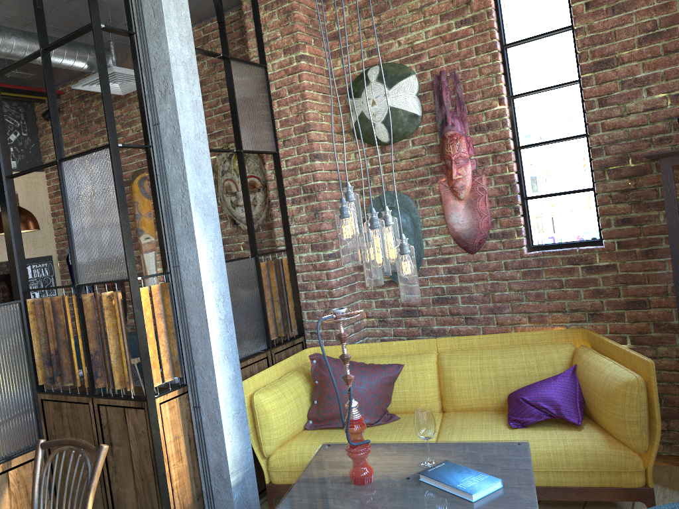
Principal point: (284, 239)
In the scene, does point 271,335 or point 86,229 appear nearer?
point 86,229

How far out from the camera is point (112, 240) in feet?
9.55

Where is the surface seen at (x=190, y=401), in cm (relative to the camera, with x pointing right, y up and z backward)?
(-48, -84, -305)

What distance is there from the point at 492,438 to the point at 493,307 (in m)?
0.95

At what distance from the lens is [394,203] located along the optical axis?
3821mm

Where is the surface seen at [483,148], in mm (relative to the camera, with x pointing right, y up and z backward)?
(1214, 556, -3557)

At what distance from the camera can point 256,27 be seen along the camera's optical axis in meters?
3.98

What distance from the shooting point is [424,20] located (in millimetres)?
3690

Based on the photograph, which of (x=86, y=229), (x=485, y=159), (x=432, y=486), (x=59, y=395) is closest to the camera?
(x=432, y=486)

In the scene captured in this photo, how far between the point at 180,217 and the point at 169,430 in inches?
42.3

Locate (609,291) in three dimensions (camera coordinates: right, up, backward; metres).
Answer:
(1.80, -0.29, -3.24)

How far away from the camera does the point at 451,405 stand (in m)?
3.39

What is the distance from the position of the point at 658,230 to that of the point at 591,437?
1168 millimetres

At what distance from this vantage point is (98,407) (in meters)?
3.07

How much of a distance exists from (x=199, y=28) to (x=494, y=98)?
2476 millimetres

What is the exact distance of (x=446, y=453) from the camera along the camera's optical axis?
251 cm

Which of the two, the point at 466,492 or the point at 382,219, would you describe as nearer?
the point at 466,492

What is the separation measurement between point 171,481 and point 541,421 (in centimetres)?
192

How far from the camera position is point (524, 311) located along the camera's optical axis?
138 inches

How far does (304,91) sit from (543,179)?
1.58 m

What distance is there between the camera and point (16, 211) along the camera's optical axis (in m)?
3.41

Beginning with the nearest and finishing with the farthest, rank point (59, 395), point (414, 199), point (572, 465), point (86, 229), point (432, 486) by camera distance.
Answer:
1. point (432, 486)
2. point (572, 465)
3. point (86, 229)
4. point (59, 395)
5. point (414, 199)

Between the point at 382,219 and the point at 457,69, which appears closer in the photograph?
the point at 382,219
